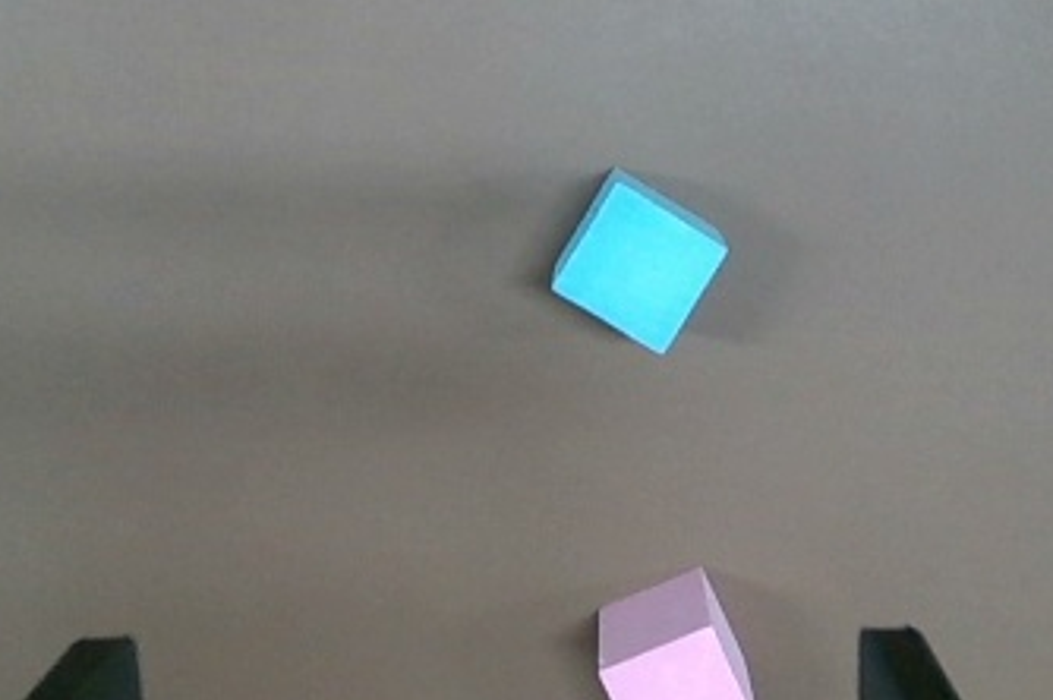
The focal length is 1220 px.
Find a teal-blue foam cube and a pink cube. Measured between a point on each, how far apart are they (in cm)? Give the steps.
Teal-blue foam cube: at (644, 260), depth ≈ 55.7 cm
Pink cube: at (673, 663), depth ≈ 57.9 cm
Offset in the image plane ≈ 19.4 cm
Depth offset = 57.9 − 55.7 = 2.2 cm
Total distance = √(offset in the image plane² + depth offset²) = √(19.4² + 2.2²) = 19.5 cm
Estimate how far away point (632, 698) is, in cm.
58.1
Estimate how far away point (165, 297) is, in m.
0.619
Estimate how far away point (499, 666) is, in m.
0.646
